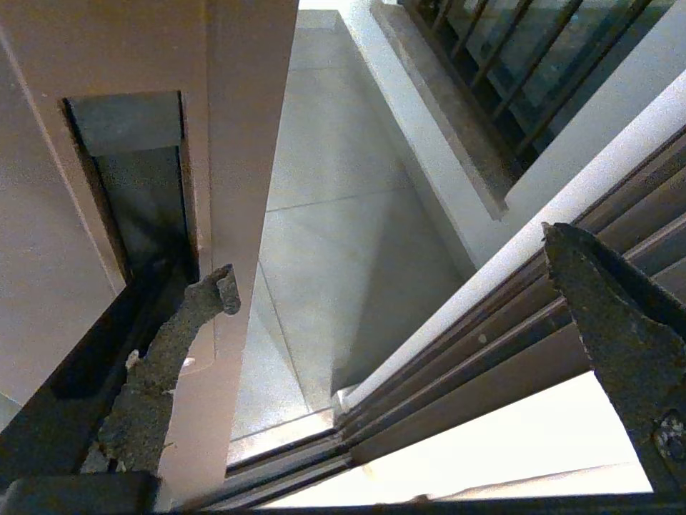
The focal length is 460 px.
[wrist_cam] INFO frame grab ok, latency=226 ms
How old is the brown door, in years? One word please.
Unknown

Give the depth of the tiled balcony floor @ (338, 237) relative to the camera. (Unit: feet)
About 4.4 feet.

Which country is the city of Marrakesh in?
Marrakesh is in Morocco.

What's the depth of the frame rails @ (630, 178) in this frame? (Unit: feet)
About 1.2 feet.

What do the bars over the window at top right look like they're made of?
They look like dark painted metal.

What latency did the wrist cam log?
The logged latency was 226 ms.

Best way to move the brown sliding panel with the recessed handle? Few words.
Pull the recess sideways, gently

